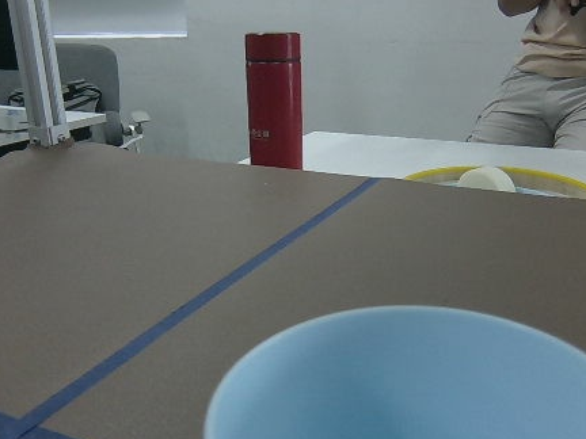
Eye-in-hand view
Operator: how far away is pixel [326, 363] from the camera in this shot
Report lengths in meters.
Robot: 0.149 m.
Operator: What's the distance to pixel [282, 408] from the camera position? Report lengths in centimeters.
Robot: 14.4 cm.
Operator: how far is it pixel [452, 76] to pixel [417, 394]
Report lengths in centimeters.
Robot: 237.7 cm.
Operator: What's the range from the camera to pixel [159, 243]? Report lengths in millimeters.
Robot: 440 mm.
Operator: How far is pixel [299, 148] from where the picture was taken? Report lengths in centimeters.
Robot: 76.1 cm.
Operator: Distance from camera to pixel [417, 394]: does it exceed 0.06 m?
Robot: Yes.
